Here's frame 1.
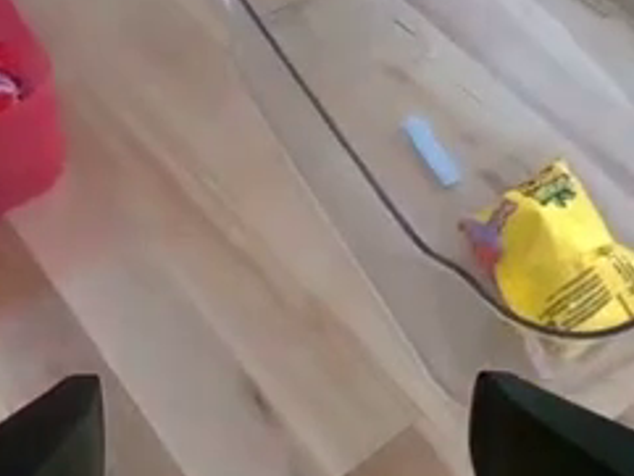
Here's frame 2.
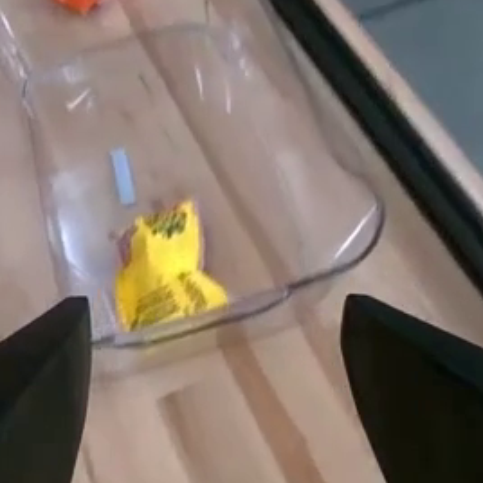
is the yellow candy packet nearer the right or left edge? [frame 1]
right
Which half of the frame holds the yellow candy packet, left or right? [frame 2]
left
